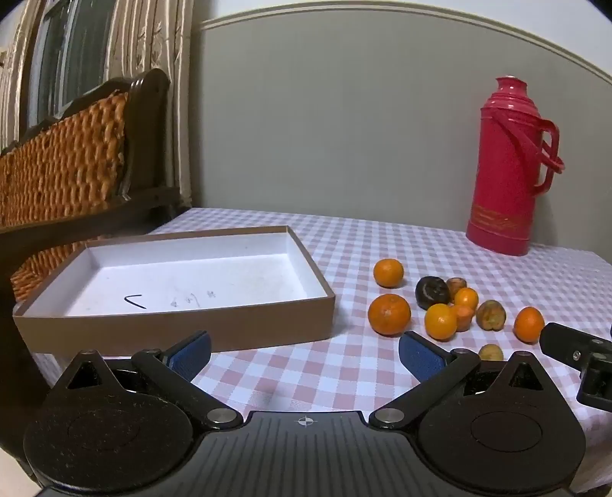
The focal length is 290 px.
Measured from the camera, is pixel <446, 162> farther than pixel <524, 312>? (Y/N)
Y
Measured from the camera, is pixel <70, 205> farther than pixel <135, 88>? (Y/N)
Y
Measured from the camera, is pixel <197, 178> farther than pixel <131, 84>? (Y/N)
Y
